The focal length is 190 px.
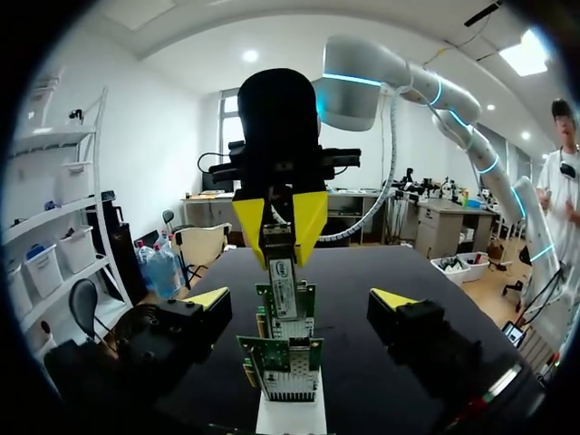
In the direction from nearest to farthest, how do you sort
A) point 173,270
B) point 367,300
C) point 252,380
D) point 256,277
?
point 252,380 → point 367,300 → point 256,277 → point 173,270

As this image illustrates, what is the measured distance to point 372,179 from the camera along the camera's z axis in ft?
9.406

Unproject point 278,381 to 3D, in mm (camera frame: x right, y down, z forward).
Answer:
(-18, 141, 125)

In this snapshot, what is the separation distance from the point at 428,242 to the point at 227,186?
290.9 cm

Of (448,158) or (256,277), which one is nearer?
(256,277)

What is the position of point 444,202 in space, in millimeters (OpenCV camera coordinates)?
(1838, -240, 1885)

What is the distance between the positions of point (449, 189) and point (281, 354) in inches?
126.36

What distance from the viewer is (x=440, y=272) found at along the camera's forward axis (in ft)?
1.424

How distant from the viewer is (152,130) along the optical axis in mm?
1674

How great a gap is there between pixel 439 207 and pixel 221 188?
304.3 cm

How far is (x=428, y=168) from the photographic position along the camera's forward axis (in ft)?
8.362

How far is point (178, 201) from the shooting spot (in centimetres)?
241.7

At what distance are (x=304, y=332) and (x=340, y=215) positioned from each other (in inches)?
97.54

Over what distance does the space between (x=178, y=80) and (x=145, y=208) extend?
196.9 centimetres

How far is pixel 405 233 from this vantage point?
7.187 ft

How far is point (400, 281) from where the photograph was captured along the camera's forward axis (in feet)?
1.400

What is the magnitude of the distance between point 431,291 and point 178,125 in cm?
322.5

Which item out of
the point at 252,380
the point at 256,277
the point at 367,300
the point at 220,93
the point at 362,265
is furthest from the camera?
the point at 220,93

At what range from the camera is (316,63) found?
1955 mm

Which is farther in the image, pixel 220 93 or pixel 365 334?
pixel 220 93

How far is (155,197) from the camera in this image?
75.33 inches

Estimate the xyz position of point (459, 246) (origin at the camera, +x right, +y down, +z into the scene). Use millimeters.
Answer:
(1842, 281, 1605)

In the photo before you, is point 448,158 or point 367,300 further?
point 448,158
